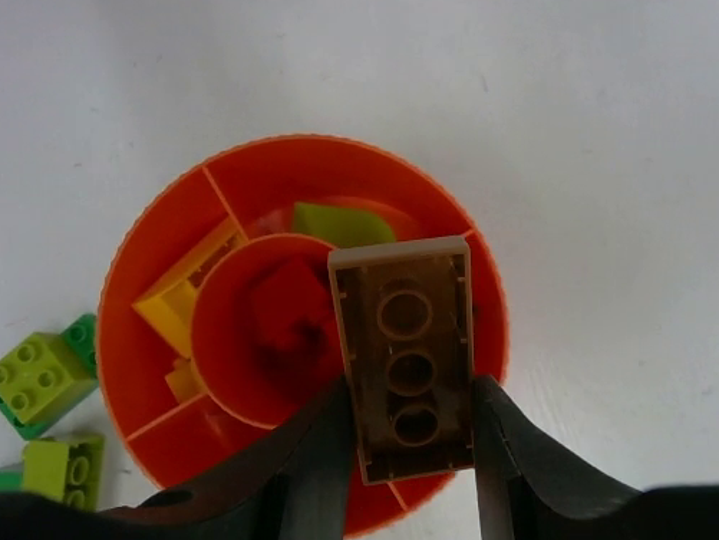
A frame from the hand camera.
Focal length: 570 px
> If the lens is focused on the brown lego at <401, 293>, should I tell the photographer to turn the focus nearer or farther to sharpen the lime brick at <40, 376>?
farther
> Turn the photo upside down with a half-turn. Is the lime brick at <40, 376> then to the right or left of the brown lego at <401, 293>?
right
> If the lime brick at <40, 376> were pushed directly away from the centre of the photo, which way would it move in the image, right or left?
left
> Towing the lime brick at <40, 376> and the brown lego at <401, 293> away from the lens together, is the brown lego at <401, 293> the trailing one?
yes
